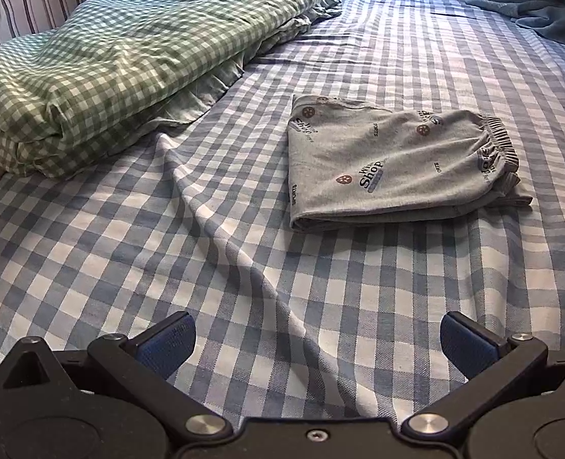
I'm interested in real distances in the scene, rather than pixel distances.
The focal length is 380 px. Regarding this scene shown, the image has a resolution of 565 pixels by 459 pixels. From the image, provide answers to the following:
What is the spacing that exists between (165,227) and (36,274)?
169 mm

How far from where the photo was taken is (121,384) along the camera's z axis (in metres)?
0.075

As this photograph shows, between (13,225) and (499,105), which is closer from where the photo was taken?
(13,225)

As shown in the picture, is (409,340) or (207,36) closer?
(409,340)

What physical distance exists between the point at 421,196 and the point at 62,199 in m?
0.455

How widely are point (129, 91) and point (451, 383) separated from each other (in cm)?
50.4

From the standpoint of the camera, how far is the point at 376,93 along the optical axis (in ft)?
1.889

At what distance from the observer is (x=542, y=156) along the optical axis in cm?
43.8

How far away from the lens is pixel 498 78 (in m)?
0.601

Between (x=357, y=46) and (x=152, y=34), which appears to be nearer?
(x=152, y=34)

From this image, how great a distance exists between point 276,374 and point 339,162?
0.789ft

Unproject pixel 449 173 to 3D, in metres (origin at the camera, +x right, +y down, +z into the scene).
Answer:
(0.176, -0.060, 0.373)

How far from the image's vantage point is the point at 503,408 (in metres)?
0.058

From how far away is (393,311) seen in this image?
1.016 feet

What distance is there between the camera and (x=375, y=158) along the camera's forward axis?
16.62 inches

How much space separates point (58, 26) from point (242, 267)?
45.42 inches

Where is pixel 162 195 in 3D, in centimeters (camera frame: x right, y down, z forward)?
(-14.5, -4.0, 44.5)

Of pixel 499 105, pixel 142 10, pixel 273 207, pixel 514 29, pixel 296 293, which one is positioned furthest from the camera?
pixel 514 29

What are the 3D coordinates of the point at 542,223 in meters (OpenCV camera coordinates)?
(0.295, -0.006, 0.360)

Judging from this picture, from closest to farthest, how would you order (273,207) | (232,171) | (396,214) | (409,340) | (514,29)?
(409,340), (396,214), (273,207), (232,171), (514,29)

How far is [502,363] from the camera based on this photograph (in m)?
0.077

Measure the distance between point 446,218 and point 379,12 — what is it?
783 millimetres

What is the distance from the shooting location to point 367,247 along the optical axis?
36.2cm
